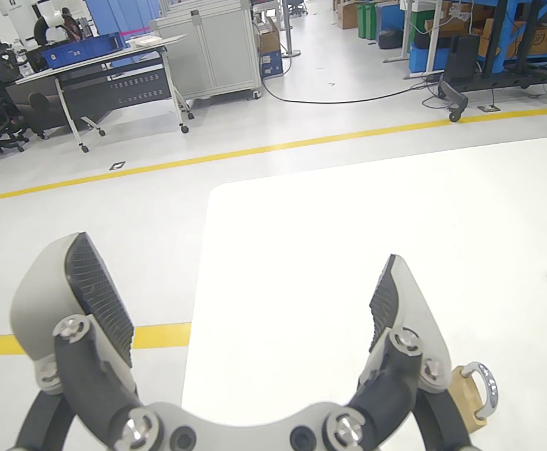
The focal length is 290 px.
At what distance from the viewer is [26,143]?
10.712 feet

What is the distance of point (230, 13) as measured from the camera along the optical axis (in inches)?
103.67

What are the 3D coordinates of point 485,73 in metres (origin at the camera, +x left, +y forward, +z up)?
(-1.631, 2.276, 1.166)

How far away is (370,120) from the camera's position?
2339 mm

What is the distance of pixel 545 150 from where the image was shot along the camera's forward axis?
19.53 inches

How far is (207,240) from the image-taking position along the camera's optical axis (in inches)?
16.76

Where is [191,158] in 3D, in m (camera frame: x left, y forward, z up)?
(0.649, 2.262, 0.535)

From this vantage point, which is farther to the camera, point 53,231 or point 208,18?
point 208,18

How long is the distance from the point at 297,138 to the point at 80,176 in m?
1.856

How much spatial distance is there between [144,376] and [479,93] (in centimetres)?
310.1

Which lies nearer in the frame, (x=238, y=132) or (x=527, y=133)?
(x=527, y=133)

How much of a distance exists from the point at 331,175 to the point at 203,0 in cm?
290.1

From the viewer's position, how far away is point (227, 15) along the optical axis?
2.642m

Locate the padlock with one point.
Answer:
(470, 394)

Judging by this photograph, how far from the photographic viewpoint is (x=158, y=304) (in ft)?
4.052

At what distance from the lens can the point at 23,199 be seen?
2176 mm

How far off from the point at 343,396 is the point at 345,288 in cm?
12.1

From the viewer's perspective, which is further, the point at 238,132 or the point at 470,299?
the point at 238,132
